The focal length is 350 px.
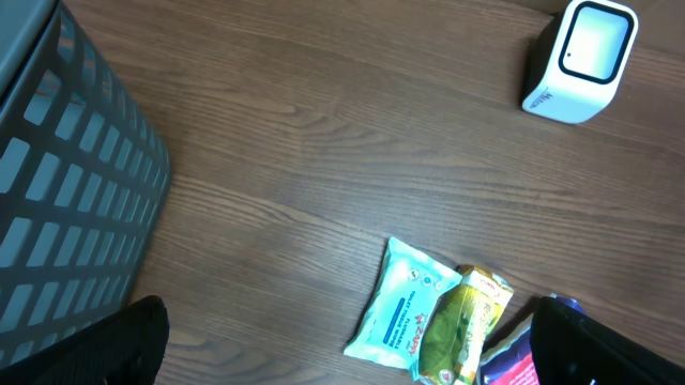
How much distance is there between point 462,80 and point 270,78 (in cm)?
25.4

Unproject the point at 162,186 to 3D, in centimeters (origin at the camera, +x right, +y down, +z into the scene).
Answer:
(-19.1, -0.7, 36.4)

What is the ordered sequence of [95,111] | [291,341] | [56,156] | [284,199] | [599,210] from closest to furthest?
[56,156]
[95,111]
[291,341]
[284,199]
[599,210]

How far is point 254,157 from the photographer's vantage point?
1.359 feet

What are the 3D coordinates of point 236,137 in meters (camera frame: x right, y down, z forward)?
(-0.130, -0.068, 0.418)

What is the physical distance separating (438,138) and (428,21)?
172mm

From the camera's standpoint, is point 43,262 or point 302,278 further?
point 302,278

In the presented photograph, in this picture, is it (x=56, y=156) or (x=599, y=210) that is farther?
(x=599, y=210)

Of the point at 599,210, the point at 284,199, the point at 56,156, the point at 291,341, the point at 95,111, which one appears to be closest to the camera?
the point at 56,156

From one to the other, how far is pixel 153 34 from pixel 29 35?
33.5 cm

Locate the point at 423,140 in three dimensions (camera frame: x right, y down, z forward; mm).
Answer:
(100, -67, 439)

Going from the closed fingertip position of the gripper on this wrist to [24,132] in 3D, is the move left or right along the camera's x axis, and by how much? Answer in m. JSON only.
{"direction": "left", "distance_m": 0.150}

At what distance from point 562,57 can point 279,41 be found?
1.135 ft

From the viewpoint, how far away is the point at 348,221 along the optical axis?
1.341 feet

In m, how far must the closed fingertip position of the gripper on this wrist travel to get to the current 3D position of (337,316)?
0.308

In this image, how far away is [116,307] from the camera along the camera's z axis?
337mm

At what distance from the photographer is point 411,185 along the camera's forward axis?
425 millimetres

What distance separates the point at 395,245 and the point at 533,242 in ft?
0.578

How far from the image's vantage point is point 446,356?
357 millimetres

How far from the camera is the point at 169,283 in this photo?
37.6 centimetres

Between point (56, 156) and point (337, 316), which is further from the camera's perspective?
point (337, 316)

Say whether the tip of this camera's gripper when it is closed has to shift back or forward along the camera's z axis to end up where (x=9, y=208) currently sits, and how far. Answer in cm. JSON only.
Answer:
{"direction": "forward", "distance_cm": 7.3}

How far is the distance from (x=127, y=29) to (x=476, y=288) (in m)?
0.520

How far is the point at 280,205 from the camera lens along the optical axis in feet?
1.330

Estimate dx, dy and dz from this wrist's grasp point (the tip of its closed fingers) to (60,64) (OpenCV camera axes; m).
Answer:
(-0.141, -0.098, 0.077)

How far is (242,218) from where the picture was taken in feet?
1.306

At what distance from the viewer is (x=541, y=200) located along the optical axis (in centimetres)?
43.7
